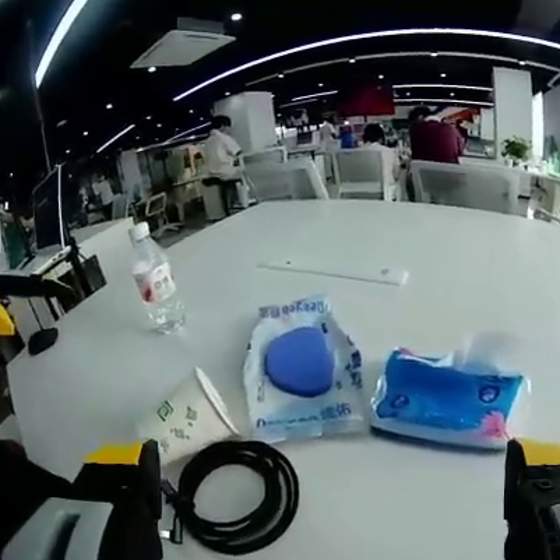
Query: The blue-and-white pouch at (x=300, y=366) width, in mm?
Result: 136 mm
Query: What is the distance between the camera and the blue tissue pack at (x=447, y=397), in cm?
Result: 25.4 cm
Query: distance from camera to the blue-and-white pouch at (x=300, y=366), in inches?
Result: 13.3 in
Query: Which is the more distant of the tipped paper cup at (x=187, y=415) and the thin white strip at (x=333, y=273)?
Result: The thin white strip
